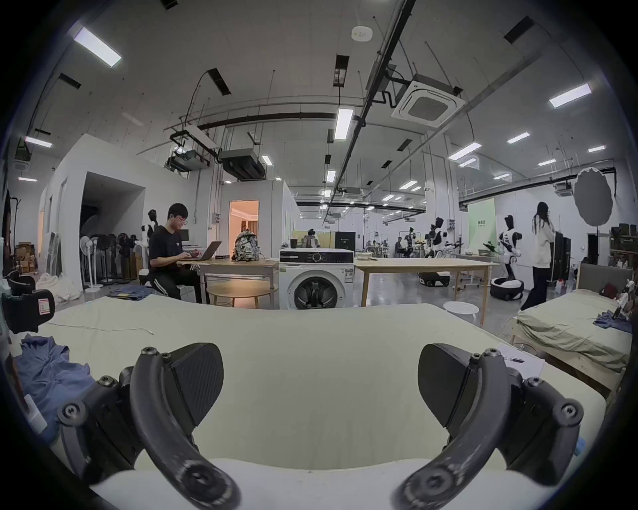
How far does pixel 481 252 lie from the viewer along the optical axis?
3.374m

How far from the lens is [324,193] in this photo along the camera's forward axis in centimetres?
790.8

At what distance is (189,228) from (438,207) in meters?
8.372

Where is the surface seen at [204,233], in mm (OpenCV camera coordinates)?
(-3723, -703, 5419)

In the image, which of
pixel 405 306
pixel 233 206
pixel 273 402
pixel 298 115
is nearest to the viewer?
pixel 273 402

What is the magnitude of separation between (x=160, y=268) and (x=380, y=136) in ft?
25.237

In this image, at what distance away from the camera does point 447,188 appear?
5387 millimetres

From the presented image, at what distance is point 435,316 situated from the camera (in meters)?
0.763

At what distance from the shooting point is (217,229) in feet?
19.817

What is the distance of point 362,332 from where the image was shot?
2.237 ft

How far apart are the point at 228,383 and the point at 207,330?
32.8 centimetres

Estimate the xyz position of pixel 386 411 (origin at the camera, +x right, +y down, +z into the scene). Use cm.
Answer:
(14.1, 32.6, 28.9)

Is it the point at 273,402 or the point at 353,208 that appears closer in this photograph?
the point at 273,402

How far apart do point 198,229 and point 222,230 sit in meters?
0.911

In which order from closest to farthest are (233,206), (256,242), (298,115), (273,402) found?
1. (273,402)
2. (256,242)
3. (298,115)
4. (233,206)

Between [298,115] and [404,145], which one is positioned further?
[404,145]

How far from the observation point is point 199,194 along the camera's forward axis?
5340 millimetres

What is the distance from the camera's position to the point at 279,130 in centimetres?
585.7

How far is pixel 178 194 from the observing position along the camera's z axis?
4.664 metres

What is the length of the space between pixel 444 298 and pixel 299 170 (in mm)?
7717

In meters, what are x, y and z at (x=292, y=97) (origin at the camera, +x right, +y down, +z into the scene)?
(-0.609, -3.653, 3.356)

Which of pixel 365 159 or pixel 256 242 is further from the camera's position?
pixel 365 159

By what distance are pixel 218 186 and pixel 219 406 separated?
6.955 m
